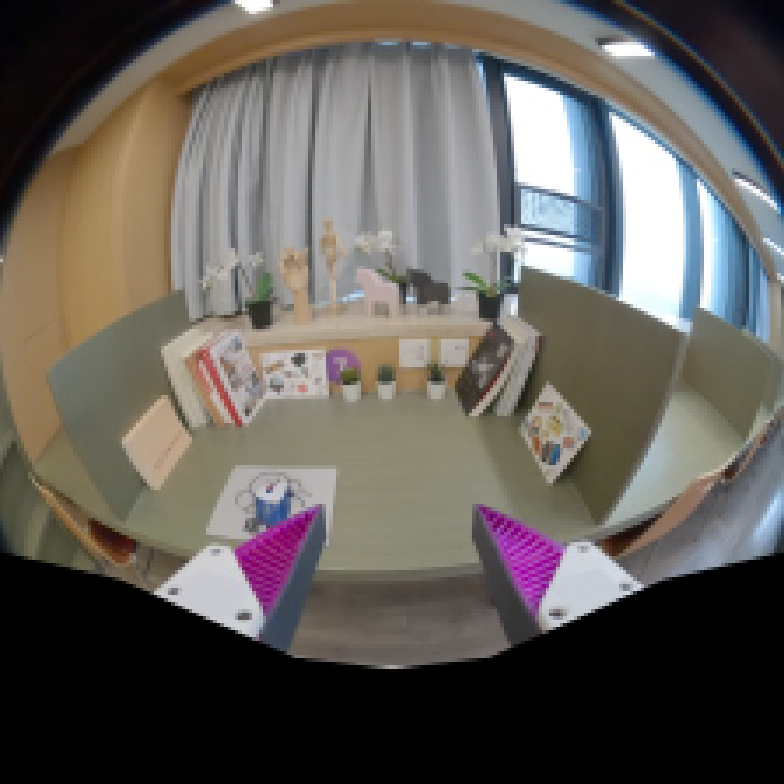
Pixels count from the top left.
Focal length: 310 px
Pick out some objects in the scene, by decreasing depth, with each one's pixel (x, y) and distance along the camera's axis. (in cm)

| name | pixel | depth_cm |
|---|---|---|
| colorful sticker board | [302, 372] | 91.1 |
| wooden mannequin figure | [330, 246] | 90.9 |
| purple card | [337, 362] | 90.8 |
| pink horse figurine | [376, 288] | 89.6 |
| small potted plant | [351, 383] | 89.5 |
| small potted plant | [386, 376] | 89.3 |
| white orchid plant | [365, 243] | 89.3 |
| black horse figurine | [425, 288] | 89.2 |
| small potted plant | [435, 376] | 89.2 |
| small potted plant | [260, 309] | 87.9 |
| wooden mannequin figure | [292, 264] | 82.2 |
| book | [477, 386] | 81.9 |
| book | [243, 393] | 81.1 |
| white orchid plant | [215, 274] | 77.8 |
| book | [201, 379] | 72.6 |
| white orchid plant | [509, 239] | 70.1 |
| book | [526, 341] | 69.8 |
| book | [173, 355] | 68.7 |
| colorful sticker board | [554, 435] | 60.7 |
| book | [159, 442] | 60.4 |

